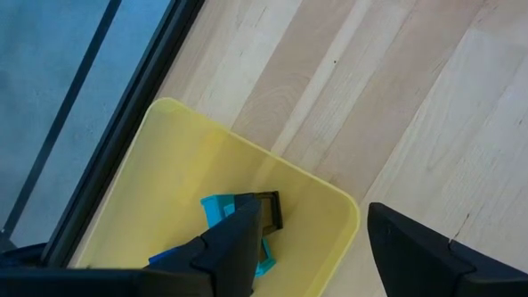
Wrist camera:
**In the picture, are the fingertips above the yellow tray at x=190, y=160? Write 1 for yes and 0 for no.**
0

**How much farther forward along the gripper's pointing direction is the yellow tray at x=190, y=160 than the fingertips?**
180 mm

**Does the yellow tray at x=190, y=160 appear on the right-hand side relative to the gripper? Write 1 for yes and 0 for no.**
0

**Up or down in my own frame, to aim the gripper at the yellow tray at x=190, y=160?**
down

